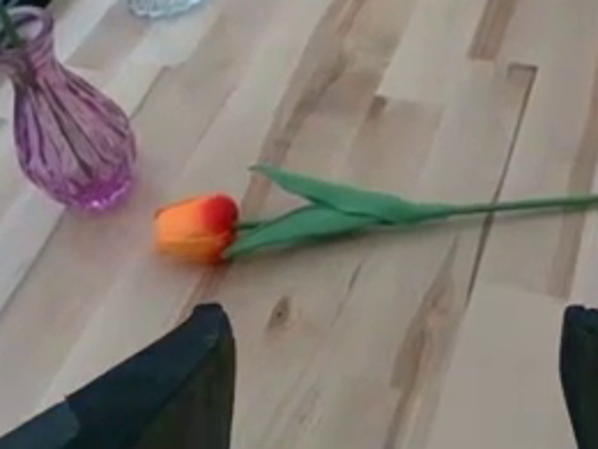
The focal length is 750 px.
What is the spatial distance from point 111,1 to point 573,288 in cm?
39.0

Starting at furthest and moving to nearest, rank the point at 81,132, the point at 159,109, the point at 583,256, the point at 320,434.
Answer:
the point at 159,109 → the point at 81,132 → the point at 583,256 → the point at 320,434

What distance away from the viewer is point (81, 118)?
0.381 metres

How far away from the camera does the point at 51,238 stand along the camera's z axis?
0.416 meters

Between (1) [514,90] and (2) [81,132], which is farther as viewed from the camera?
(1) [514,90]

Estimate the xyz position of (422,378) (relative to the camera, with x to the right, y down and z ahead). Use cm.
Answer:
(5.4, 6.7, 32.7)

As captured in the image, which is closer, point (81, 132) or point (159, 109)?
point (81, 132)

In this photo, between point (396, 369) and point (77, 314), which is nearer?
point (396, 369)

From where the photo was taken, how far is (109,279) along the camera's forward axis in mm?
390

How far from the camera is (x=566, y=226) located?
0.361 meters

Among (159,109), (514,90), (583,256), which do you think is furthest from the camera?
(159,109)

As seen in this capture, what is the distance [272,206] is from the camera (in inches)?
15.85

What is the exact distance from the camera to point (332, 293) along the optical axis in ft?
1.186

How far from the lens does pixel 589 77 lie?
421 millimetres

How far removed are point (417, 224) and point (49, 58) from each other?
0.197 meters

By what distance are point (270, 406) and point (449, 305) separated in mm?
94

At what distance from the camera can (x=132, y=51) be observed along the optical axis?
1.669 ft

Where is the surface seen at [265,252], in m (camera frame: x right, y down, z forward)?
(-0.017, 0.014, 0.385)

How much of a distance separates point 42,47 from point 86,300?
0.416ft

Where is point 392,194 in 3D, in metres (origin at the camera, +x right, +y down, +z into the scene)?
(0.049, -0.016, 0.393)

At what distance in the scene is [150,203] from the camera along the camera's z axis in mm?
419

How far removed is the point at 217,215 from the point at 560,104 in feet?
0.661

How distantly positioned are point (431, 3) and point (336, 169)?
154 millimetres
